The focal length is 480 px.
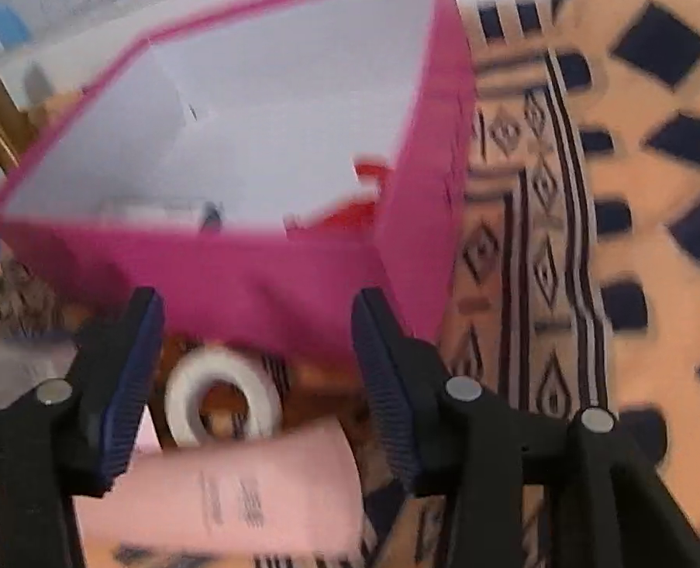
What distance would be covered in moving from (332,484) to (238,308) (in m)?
0.089

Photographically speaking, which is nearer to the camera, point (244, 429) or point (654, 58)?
point (244, 429)

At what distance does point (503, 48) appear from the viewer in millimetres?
309

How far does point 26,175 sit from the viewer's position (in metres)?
0.289

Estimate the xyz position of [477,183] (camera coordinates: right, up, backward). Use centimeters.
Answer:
(8.1, 5.9, -28.7)

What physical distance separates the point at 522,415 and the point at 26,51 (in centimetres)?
74.7

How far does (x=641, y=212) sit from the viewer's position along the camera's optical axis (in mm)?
230

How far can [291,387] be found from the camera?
0.786ft

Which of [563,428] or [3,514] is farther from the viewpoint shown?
[563,428]

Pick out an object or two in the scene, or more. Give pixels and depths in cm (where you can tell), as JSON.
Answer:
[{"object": "white tube", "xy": [166, 211], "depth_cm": 33.0}, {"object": "patterned orange cloth", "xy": [685, 236]}, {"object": "pink tube", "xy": [243, 500], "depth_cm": 18.3}]

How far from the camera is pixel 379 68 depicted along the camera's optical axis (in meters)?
0.347

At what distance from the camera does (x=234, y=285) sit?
192mm

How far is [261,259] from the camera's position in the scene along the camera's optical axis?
0.167 m

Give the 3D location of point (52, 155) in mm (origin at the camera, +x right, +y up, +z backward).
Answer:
(-228, 93, -307)

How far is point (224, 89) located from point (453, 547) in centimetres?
43.3

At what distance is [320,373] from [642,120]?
0.849 feet

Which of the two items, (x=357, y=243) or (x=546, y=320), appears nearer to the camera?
(x=357, y=243)

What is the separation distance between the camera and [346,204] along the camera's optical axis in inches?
10.91
